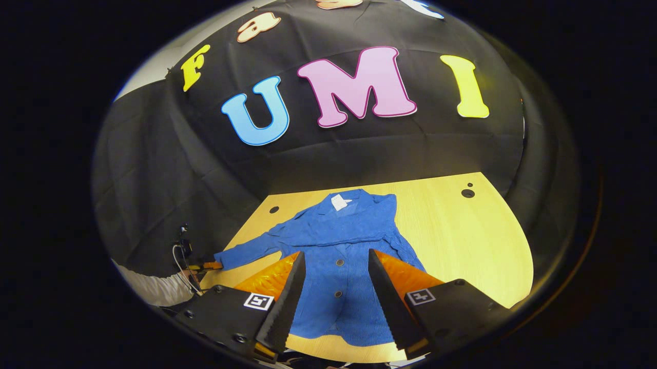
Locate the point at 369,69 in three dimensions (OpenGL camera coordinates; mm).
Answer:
(126, 431, -380)

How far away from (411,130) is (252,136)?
0.658 m

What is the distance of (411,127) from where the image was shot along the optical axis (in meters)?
0.489

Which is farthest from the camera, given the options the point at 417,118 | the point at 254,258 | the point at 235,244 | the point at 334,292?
the point at 235,244

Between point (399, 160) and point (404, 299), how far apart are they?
61.5cm

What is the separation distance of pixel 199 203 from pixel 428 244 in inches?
46.07

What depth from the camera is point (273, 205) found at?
0.832 m

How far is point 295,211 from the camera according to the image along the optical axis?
2.343 feet

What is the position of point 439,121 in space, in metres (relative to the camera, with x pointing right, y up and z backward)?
(0.384, 0.266, -0.438)

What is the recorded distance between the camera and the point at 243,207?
93.1cm

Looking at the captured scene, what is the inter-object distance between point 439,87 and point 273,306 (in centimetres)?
66.3

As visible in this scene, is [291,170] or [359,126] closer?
[359,126]

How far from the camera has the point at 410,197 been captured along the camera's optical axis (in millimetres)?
565

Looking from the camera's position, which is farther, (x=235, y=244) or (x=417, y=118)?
(x=235, y=244)

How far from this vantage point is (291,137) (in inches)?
24.82

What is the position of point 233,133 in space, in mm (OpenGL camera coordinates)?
(-468, 302, -654)

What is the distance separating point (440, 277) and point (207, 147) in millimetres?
1214

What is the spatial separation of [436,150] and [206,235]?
1.462m

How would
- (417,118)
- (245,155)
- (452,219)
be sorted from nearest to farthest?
(452,219) → (417,118) → (245,155)

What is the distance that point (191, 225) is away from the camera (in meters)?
0.813

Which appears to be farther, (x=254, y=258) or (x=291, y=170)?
(x=291, y=170)

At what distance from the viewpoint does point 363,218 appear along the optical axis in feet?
1.752

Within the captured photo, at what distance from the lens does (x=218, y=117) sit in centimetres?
59.9
